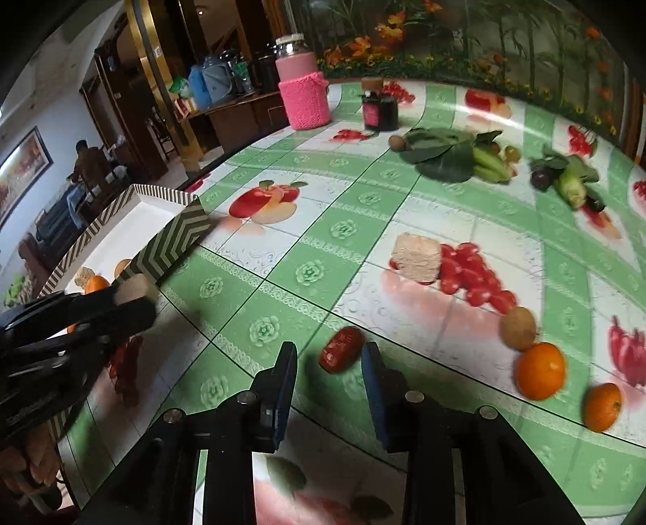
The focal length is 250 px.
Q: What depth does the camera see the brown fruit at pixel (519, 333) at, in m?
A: 0.106 meters
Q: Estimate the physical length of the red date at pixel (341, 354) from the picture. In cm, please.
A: 2.8 centimeters
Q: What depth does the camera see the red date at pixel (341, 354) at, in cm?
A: 12.1 centimeters
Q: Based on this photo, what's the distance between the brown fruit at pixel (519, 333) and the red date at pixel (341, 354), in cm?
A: 10.2 centimeters
